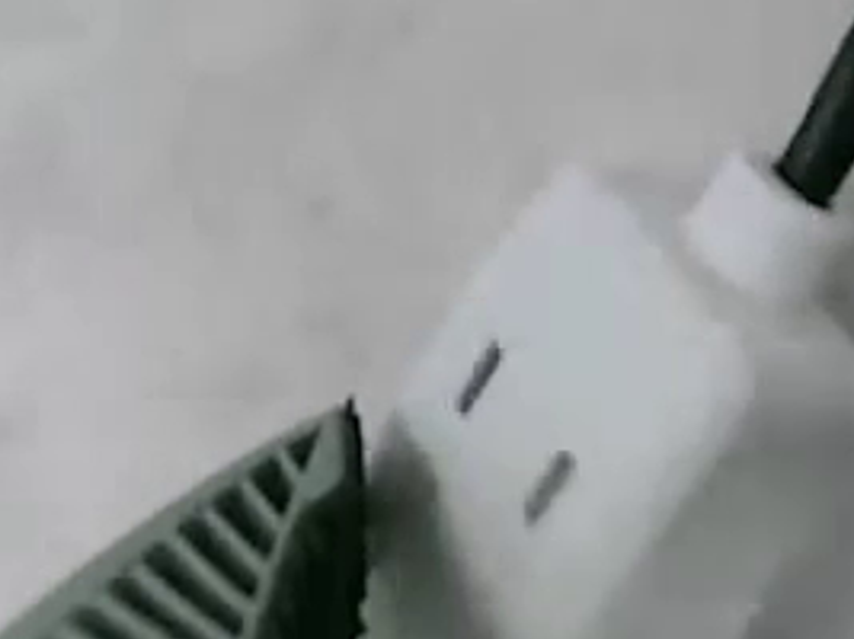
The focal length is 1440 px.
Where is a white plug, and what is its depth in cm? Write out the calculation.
Location: (628, 426)
Opposite edges: (421, 359), (748, 621)
Size in pixels = sqrt((748 - 421)^2 + (621 - 359)^2) = 419 px
Physical size ≈ 3.4 cm
Distance from the camera = focal length * physical size / size in pixels = 1440 * 3.4 / 419 = 11.7 cm
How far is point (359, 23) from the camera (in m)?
0.124
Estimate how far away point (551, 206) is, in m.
0.122
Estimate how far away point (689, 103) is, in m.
0.121
